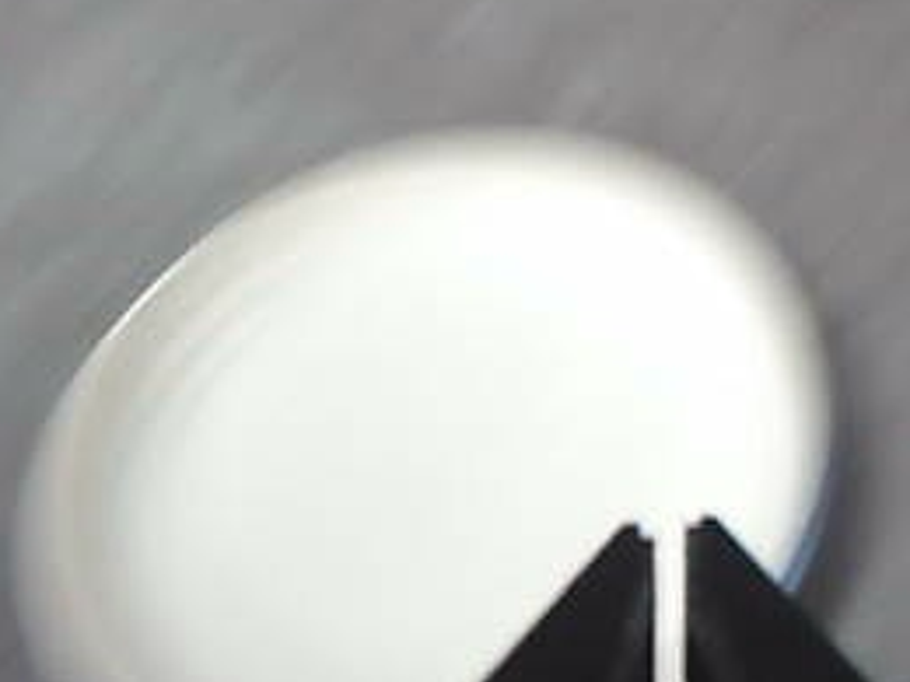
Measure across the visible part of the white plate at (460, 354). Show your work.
Real span ≈ 22.9 cm
Edge pixels: (19, 605), (812, 328)
Span in the image = √((812 - 19)² + (605 - 328)²) = 840 px
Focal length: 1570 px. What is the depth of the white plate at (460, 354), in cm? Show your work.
Depth = focal length × real span / span in the image = 1570 × 22.9 / 840 = 42.8 cm
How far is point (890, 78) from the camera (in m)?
0.545
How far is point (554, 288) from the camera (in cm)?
48.1
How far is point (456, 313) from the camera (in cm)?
47.9
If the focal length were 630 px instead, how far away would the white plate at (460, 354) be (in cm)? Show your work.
Depth = focal length × real span / span in the image = 630 × 22.9 / 840 = 17.2 cm
